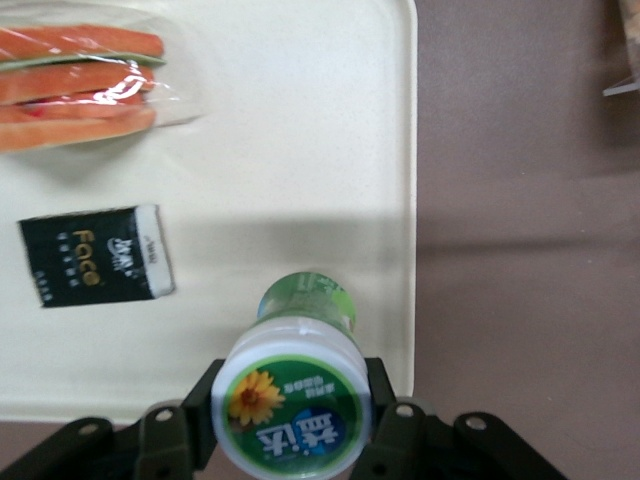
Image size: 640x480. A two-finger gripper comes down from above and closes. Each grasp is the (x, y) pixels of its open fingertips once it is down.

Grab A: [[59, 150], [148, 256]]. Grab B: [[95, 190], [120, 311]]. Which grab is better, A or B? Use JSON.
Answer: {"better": "B", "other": "finger_hits_object"}

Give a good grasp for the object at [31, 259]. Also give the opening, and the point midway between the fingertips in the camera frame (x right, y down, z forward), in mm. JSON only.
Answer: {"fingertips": [[93, 191], [121, 310]], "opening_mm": 77, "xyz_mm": [-134, 7, 238]}

